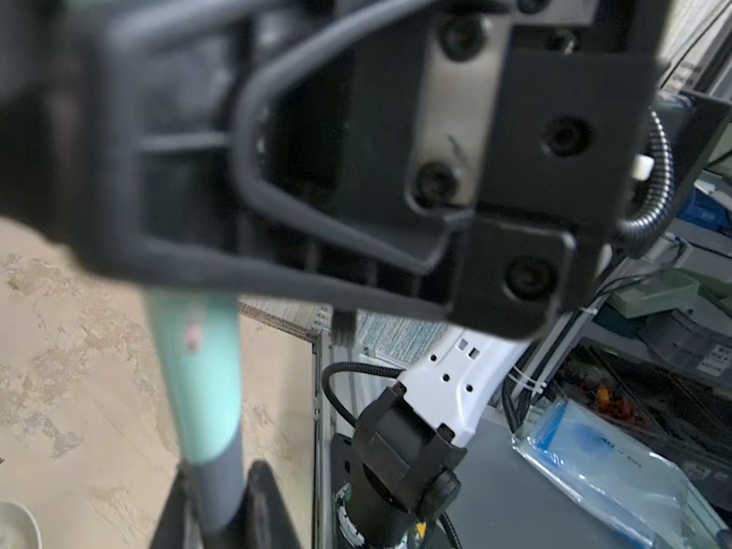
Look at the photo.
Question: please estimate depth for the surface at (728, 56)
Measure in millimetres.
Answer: 674mm

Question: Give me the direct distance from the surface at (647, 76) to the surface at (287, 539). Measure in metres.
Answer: 0.089m

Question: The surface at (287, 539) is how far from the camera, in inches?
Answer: 3.0in

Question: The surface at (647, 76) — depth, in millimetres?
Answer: 88mm

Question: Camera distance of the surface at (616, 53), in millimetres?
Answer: 92mm

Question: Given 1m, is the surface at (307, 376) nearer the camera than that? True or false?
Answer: true

